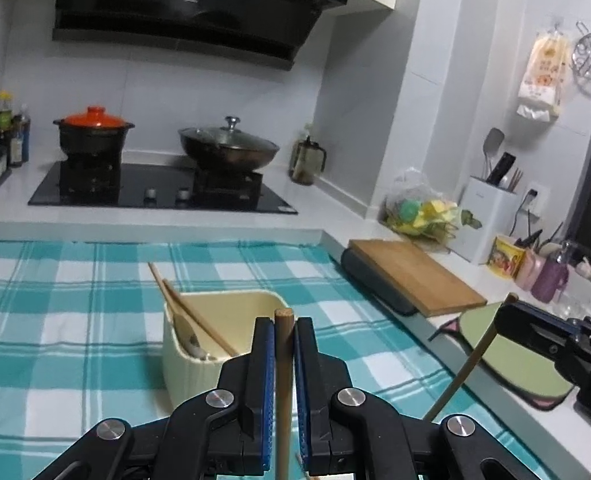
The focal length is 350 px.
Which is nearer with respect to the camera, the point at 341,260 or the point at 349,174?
the point at 341,260

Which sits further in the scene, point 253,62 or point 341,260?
point 253,62

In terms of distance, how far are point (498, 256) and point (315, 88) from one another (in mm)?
972

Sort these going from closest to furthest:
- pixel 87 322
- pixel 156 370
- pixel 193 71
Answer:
pixel 156 370 < pixel 87 322 < pixel 193 71

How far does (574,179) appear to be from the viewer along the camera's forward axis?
814mm

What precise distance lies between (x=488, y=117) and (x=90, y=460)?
1.231 meters

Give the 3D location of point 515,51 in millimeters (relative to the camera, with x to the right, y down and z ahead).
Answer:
(763, -641, 915)

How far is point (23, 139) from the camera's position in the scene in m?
0.900

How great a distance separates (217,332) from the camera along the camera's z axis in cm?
48.2

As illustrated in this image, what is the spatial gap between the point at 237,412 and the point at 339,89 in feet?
4.490

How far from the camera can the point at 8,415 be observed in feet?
0.940

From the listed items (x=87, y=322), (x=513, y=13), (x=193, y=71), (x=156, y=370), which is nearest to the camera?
(x=156, y=370)

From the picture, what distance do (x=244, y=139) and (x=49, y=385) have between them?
85.7 centimetres

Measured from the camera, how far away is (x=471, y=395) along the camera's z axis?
53.4 centimetres

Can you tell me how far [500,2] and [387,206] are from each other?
0.815 m

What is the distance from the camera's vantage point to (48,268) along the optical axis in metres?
0.580

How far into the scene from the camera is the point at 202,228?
2.682ft

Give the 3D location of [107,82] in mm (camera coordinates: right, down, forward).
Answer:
(-657, -556, 1034)

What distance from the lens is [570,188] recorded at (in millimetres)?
826

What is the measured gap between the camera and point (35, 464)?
250mm

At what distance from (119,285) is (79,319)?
0.125 metres

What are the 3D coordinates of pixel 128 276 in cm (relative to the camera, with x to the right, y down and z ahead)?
(-32.7, 7.3, 63.9)

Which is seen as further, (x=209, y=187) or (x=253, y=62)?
(x=253, y=62)
